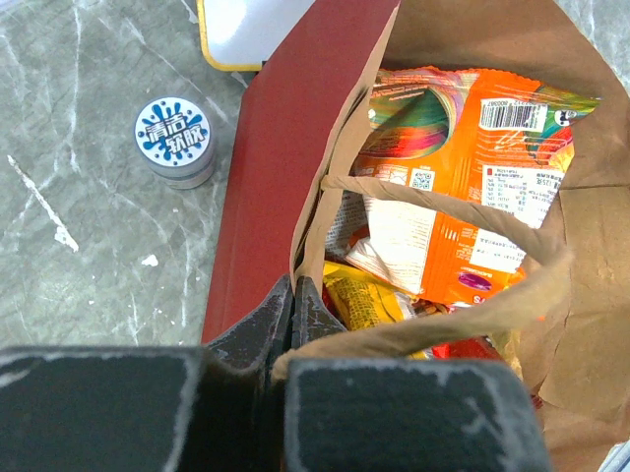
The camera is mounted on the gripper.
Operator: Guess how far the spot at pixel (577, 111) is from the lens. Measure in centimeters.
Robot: approx. 21.5 centimeters
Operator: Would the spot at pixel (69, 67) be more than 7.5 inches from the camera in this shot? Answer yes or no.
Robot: yes
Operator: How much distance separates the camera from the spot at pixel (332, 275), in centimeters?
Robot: approx. 22.8 centimeters
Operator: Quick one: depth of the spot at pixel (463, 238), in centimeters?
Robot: approx. 20.5 centimeters
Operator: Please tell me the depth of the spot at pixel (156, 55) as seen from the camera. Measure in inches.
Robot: approx. 15.0 inches
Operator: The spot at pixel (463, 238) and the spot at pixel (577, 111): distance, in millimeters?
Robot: approx. 100 millimeters
